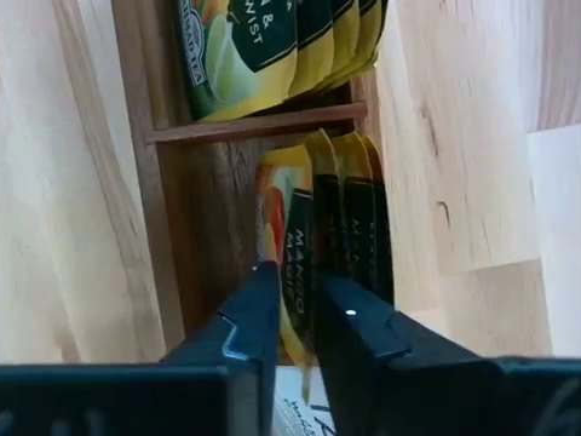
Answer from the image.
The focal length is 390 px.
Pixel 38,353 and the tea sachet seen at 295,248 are 165 mm apart.
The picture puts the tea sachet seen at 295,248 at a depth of 100 mm.
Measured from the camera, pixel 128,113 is 122 mm away.
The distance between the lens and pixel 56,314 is 184 mm.
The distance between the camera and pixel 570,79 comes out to 169 mm.
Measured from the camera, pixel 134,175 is 174 mm away.
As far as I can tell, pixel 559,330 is 185 mm from the camera.
